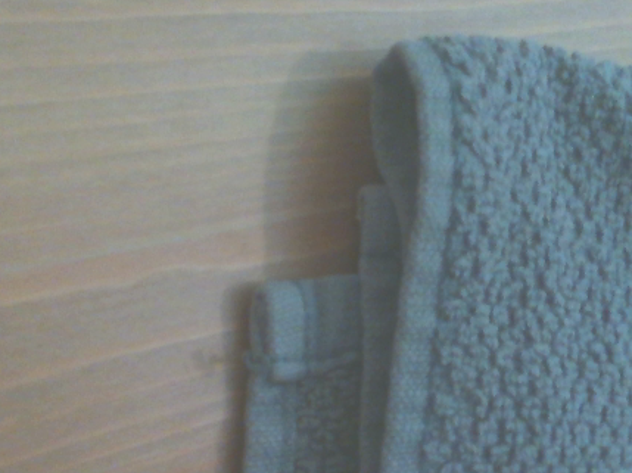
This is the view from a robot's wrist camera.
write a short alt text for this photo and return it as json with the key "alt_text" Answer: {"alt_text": "a folded blue-gray textured towel on a light wood surface"}
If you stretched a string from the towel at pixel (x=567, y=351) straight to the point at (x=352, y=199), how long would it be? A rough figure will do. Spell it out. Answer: Five centimetres.
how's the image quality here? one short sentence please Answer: it's a bit soft and grainy, with muted, hazy colors.
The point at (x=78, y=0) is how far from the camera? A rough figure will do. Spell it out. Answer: Fourteen centimetres.
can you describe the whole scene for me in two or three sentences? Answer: a blue-gray cloth with a bumpy texture and flat woven edges is folded over itself on the right side of the view. it's on a pale wooden surface with visible grain, and soft shadows fall to the left of the folds.
